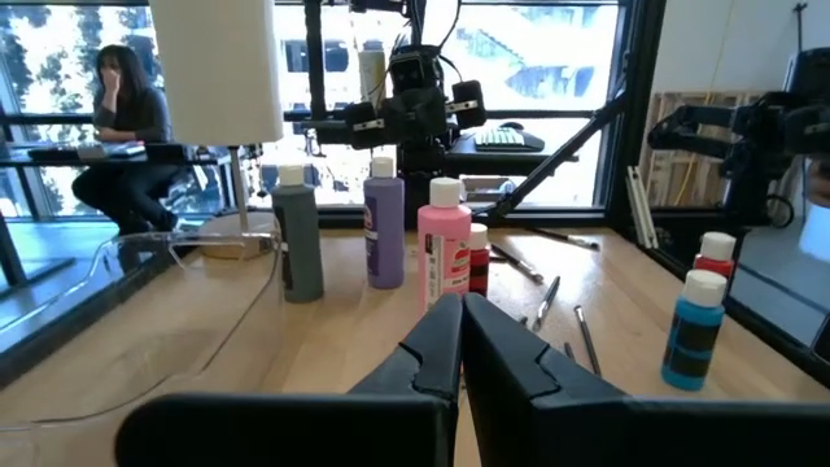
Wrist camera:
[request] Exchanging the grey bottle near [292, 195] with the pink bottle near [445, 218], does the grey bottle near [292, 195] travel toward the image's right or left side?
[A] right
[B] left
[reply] [A] right
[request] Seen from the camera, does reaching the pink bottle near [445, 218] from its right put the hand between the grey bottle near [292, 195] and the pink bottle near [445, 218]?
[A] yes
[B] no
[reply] [B] no
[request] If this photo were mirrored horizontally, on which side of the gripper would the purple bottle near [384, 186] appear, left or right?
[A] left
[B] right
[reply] [B] right
